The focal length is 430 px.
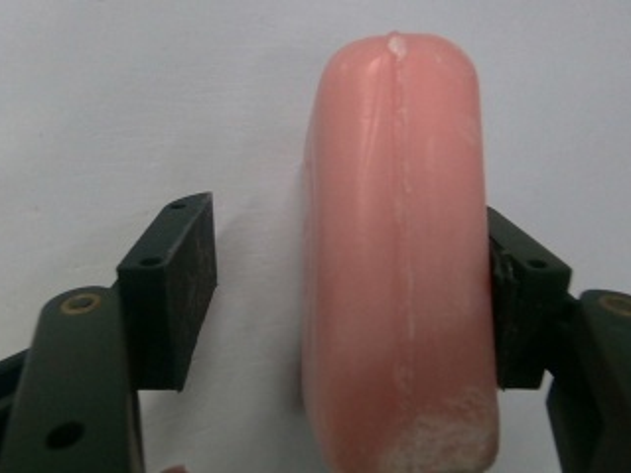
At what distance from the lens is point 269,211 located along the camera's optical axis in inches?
4.80

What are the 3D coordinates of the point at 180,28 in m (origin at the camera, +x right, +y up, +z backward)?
(-0.041, 0.063, -0.128)

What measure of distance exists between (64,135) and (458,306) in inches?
4.52

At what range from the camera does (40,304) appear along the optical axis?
111 millimetres

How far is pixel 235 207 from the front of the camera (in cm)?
12.1

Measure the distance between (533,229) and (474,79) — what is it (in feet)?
0.227

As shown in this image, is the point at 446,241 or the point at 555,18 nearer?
the point at 446,241

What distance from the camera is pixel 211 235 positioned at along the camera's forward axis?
98mm

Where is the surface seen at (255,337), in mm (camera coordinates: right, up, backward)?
(-16, -28, -116)

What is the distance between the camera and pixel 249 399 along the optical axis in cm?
11.3

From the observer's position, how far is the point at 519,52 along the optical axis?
0.455 ft

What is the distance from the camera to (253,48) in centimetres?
12.9

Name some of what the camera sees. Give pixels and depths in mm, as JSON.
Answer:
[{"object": "pink sausage", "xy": [397, 257], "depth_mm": 69}]

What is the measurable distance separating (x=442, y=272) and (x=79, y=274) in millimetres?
96

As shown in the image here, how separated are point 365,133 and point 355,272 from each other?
0.024 metres

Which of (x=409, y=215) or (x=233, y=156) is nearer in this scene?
(x=409, y=215)

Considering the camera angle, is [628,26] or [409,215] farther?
[628,26]

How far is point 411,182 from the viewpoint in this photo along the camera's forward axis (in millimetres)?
71
